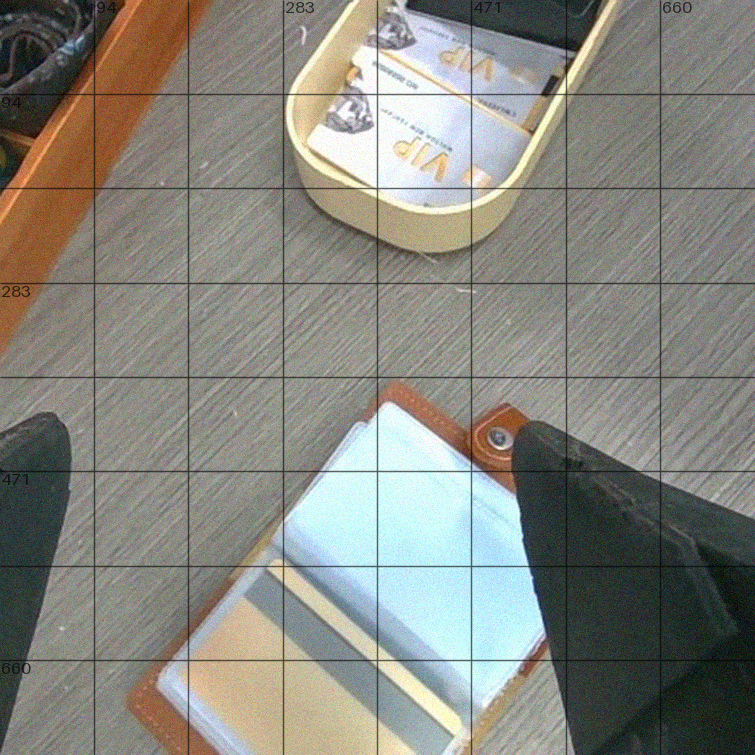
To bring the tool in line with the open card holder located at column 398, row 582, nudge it right.
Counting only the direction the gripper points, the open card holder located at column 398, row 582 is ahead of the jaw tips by 2.4 cm.
